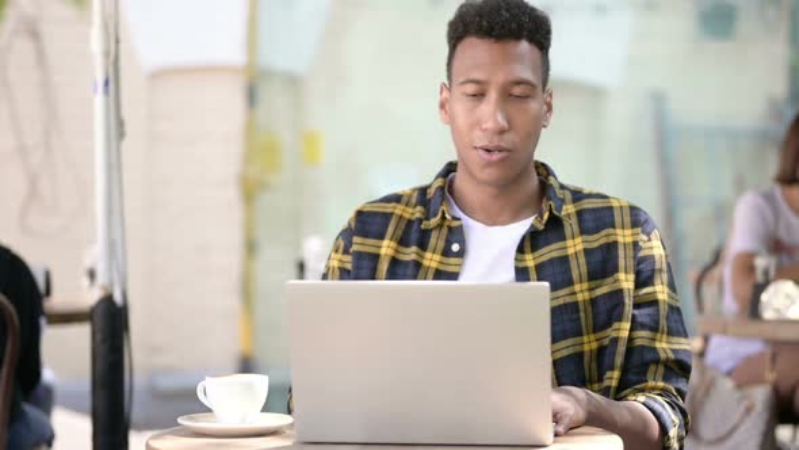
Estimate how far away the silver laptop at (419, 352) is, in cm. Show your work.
Endpoints: (290, 362), (552, 362)
True span ≈ 33.5 cm
Span in the image = 552 - 290 = 262 px
Focal length ≈ 1480 px
Depth = focal length * true span / span in the image = 1480 * 33.5 / 262 = 189.2 cm
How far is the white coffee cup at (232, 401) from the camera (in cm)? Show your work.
Endpoints: (196, 393), (268, 393)
True span ≈ 10.4 cm
Span in the image = 268 - 196 = 72 px
Depth = focal length * true span / span in the image = 1480 * 10.4 / 72 = 213.8 cm
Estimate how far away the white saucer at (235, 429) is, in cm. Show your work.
Endpoints: (178, 423), (293, 422)
True span ≈ 16.4 cm
Span in the image = sqrt((293 - 178)^2 + (423 - 422)^2) = 115 px
Depth = focal length * true span / span in the image = 1480 * 16.4 / 115 = 211.1 cm
